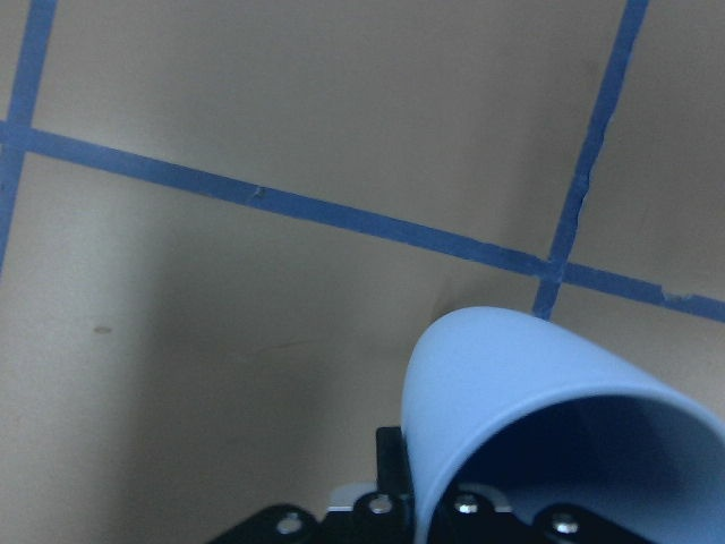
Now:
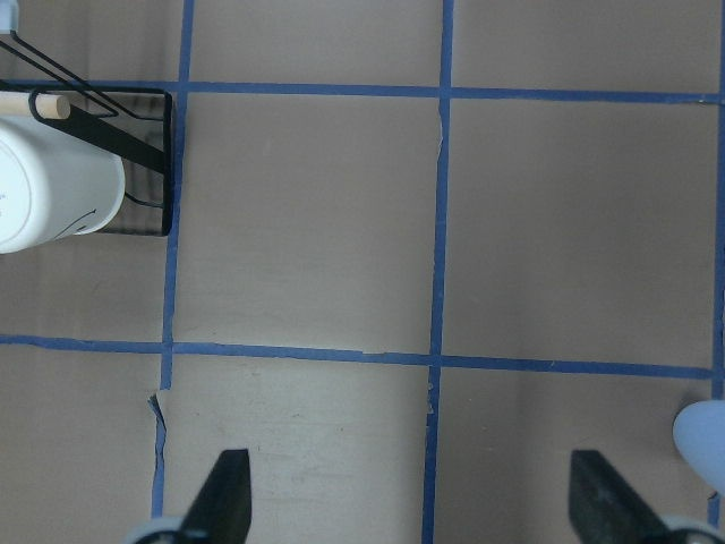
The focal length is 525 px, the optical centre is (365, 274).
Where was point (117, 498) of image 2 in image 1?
out of view
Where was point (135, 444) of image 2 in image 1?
out of view
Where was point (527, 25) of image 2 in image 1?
out of view
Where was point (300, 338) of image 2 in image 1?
out of view
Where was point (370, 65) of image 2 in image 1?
out of view
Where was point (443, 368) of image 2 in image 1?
[30, 157]
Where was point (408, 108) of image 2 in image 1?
out of view
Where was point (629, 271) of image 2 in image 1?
[446, 39]
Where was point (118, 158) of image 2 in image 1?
out of view
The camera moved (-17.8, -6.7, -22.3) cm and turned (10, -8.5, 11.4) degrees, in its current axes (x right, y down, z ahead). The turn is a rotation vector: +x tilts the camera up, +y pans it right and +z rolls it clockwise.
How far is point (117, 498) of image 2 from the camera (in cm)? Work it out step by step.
Match in image 1: out of view, so can't triangulate
Depth ≈ 47.4 cm
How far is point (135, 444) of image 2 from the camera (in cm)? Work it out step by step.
Match in image 1: out of view, so can't triangulate
Depth ≈ 47.5 cm
